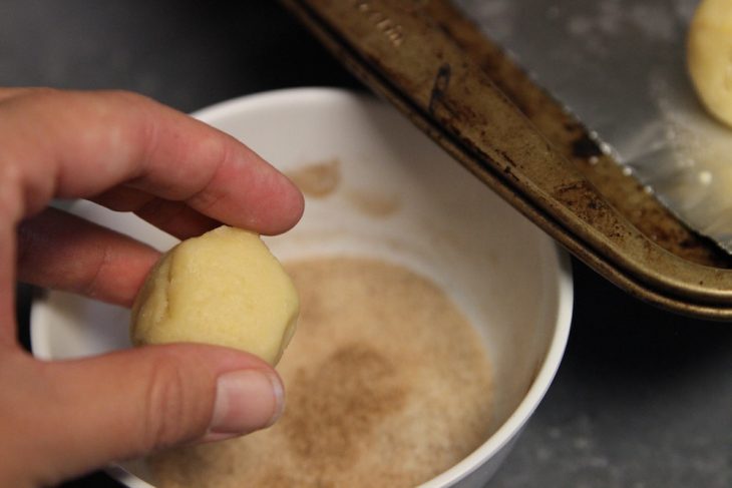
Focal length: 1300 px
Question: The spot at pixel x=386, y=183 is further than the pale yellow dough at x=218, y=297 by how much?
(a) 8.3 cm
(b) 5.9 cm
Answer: a

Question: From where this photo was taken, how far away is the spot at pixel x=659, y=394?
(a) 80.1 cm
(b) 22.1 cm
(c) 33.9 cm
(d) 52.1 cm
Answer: c

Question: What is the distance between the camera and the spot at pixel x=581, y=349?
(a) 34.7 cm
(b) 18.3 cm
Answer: a

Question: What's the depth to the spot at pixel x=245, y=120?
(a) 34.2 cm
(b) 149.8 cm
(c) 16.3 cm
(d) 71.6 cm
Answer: a

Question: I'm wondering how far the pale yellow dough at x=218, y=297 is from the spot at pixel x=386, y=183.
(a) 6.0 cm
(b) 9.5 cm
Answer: b

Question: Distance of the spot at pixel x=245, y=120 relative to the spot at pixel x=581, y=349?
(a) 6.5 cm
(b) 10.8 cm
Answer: b

